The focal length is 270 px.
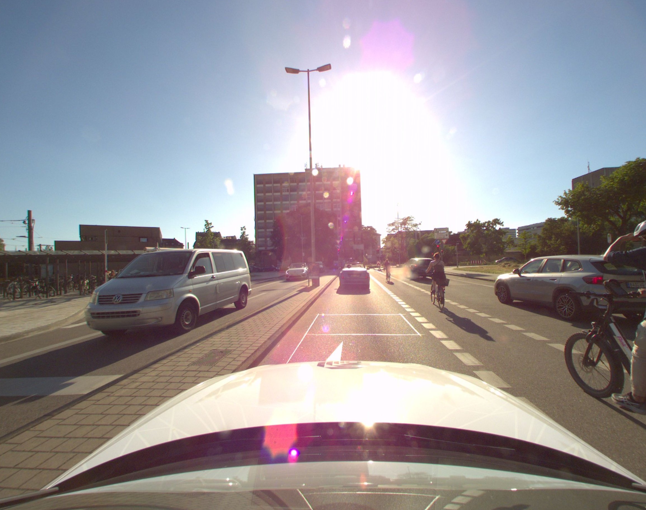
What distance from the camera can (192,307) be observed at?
6.34m

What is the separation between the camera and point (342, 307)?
28.3ft

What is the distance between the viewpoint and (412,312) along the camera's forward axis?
7.58 meters

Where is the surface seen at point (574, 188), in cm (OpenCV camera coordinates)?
(2982, -772, 3075)

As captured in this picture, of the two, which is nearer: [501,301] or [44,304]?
[501,301]

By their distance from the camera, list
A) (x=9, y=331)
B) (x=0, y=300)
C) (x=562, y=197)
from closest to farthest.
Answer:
(x=9, y=331), (x=0, y=300), (x=562, y=197)

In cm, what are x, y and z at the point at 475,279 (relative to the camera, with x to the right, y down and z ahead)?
(1122, 179, 1928)

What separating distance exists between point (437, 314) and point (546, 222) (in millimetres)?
84261

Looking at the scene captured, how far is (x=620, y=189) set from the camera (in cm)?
2662

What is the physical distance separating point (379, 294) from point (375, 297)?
125 centimetres

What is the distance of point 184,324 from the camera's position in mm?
6209

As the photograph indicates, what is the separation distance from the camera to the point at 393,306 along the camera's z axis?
8676 mm

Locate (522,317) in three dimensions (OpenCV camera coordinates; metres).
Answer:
(5.10, 1.58, 6.63)

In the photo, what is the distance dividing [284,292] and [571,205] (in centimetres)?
3692

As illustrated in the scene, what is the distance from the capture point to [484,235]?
66.7 metres

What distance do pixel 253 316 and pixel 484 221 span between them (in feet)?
264

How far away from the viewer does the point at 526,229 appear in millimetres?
68589

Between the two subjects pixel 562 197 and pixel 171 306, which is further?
pixel 562 197

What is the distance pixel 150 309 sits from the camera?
5710mm

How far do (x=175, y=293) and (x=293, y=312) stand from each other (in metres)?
2.82

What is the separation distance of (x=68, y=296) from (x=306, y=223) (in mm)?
65226

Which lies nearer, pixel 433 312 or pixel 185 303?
pixel 185 303

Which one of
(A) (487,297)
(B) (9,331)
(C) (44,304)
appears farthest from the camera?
(C) (44,304)
